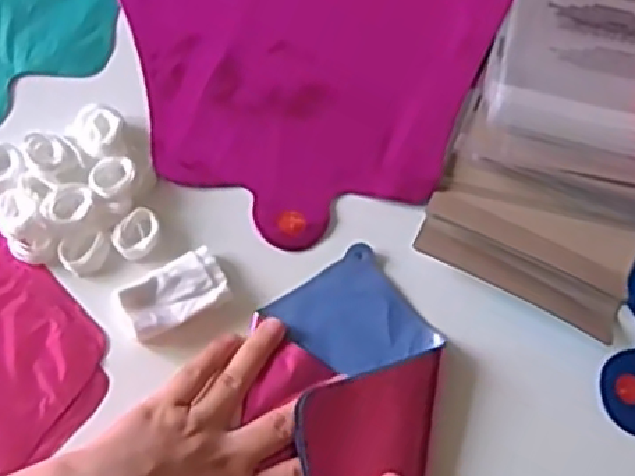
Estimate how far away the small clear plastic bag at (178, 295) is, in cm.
43.7
